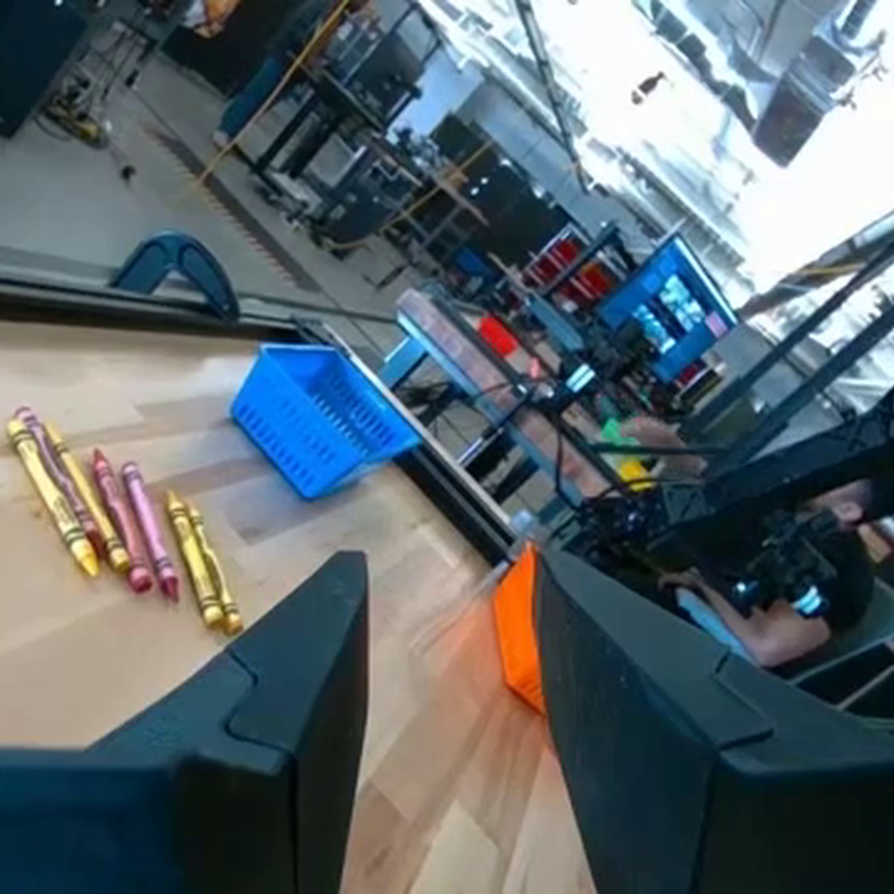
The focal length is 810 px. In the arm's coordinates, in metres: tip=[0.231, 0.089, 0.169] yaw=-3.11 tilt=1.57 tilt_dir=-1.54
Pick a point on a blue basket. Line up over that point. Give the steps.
Blue basket: pixel (314, 413)
Spot straight below the gripper: below the picture
Error right in the picture ~ 0.024 m
Error up in the picture ~ 0.425 m
Picture right, in the arm's axes = (cos(yaw), sin(yaw)) = (cos(-3.11), sin(-3.11)) = (-1.000, -0.032)
Picture up, in the arm's axes = (-sin(yaw), cos(yaw)) = (0.032, -1.000)
Move = error right * picture right + error up * picture up = 0.024 * (-1.000, -0.032) + 0.425 * (0.032, -1.000) = (-0.010, -0.426) m
Target = tip + move = (0.231, 0.089) + (-0.010, -0.426) = (0.221, -0.337) m
Distance to move = sqrt((-0.010)**2 + (-0.426)**2) = 0.426 m
Lined up already (within 0.02 m)? 0.426 >= 0.02, so no
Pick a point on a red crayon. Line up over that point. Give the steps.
Red crayon: pixel (115, 500)
Spot straight below the gripper: below the picture
Error right in the picture ~ -0.042 m
Error up in the picture ~ 0.265 m
Picture right, in the arm's axes = (cos(yaw), sin(yaw)) = (cos(-3.11), sin(-3.11)) = (-1.000, -0.032)
Picture up, in the arm's axes = (-sin(yaw), cos(yaw)) = (0.032, -1.000)
Move = error right * picture right + error up * picture up = -0.042 * (-1.000, -0.032) + 0.265 * (0.032, -1.000) = (0.050, -0.264) m
Target = tip + move = (0.231, 0.089) + (0.050, -0.264) = (0.281, -0.175) m
Distance to move = sqrt(0.050**2 + (-0.264)**2) = 0.269 m
Lined up already (within 0.02 m)? 0.269 >= 0.02, so no
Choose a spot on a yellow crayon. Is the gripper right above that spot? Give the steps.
Yellow crayon: pixel (21, 435)
Spot straight below the gripper: below the picture
Error right in the picture ~ -0.094 m
Error up in the picture ~ 0.261 m
Picture right, in the arm's axes = (cos(yaw), sin(yaw)) = (cos(-3.11), sin(-3.11)) = (-1.000, -0.032)
Picture up, in the arm's axes = (-sin(yaw), cos(yaw)) = (0.032, -1.000)
Move = error right * picture right + error up * picture up = -0.094 * (-1.000, -0.032) + 0.261 * (0.032, -1.000) = (0.102, -0.258) m
Target = tip + move = (0.231, 0.089) + (0.102, -0.258) = (0.333, -0.169) m
Distance to move = sqrt(0.102**2 + (-0.258)**2) = 0.277 m
Lined up (within 0.02 m)? 0.277 >= 0.02, so no
